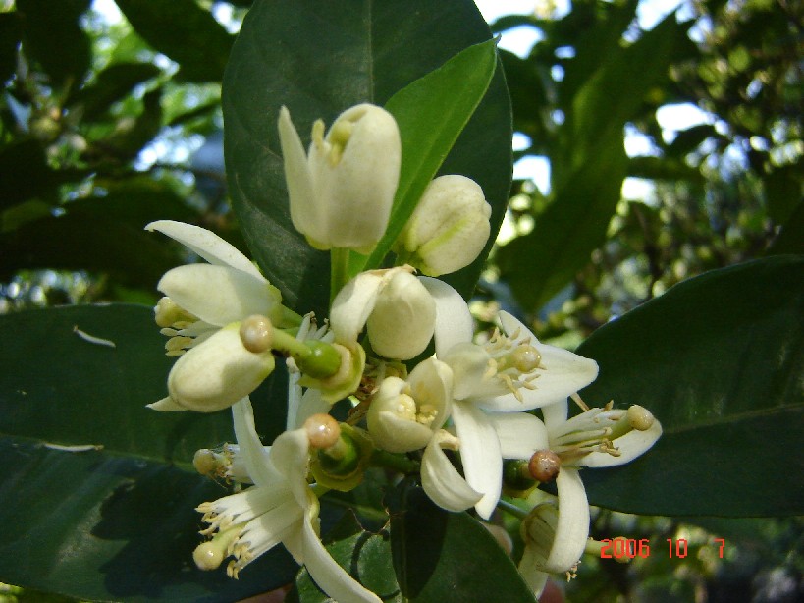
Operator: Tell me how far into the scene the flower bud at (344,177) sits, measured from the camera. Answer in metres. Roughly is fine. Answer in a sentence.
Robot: The z-distance from the camera to the flower bud at (344,177) is 0.15 m.
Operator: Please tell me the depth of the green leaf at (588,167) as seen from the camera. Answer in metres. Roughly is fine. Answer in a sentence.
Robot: Relative to the camera, the green leaf at (588,167) sits at a depth of 0.26 m.
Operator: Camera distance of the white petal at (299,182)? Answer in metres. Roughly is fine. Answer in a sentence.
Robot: The depth of the white petal at (299,182) is 0.15 m.
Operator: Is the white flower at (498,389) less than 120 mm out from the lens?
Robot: no
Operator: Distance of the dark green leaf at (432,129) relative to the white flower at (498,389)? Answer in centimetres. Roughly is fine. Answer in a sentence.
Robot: The dark green leaf at (432,129) lies at a distance from the white flower at (498,389) of about 4 cm.
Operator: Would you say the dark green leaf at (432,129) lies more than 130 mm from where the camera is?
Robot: yes
